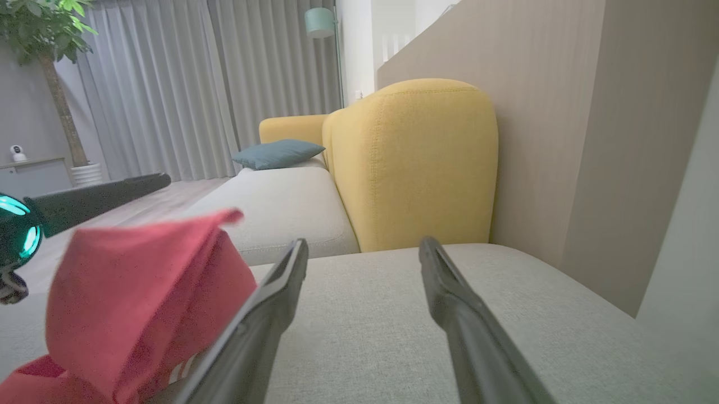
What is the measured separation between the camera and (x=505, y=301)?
0.345 metres

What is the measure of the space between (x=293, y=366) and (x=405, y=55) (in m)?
1.278

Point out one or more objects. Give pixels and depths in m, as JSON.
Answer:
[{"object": "blue cushion", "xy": [278, 153], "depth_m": 1.696}, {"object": "yellow backrest", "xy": [415, 163], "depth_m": 0.565}, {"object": "garment", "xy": [140, 292], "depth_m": 0.203}]

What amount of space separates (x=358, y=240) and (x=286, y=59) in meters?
3.400

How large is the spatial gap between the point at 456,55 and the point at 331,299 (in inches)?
30.67

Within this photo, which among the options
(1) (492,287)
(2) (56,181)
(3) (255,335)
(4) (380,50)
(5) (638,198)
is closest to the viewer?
(3) (255,335)

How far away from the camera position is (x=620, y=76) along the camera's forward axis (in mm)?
398

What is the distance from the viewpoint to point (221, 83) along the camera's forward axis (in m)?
3.257

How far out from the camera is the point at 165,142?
11.038ft

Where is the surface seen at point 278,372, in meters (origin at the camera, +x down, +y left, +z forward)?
(0.137, 0.075, 0.253)

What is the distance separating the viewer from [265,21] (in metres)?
3.154

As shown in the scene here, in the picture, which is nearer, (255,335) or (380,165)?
(255,335)

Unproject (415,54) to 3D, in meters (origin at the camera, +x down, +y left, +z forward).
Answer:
(-0.663, -0.216, 1.071)

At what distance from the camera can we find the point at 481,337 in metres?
0.067

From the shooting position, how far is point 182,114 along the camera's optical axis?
3287 millimetres

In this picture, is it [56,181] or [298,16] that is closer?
[56,181]

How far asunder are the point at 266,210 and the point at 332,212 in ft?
0.620

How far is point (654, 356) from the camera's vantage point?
253 millimetres
